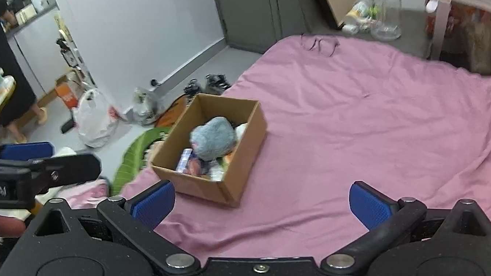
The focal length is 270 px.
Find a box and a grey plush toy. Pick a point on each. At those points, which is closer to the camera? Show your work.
Box: at (205, 107), depth ≈ 60.9 cm
Grey plush toy: at (213, 140), depth ≈ 50.8 cm
Compare the depths: 50.8 < 60.9
Closer to the camera: grey plush toy
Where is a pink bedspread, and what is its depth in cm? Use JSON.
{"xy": [436, 133], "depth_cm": 48.8}
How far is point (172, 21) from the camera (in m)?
1.561
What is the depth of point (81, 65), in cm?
138.7
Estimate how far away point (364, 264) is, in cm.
5.5
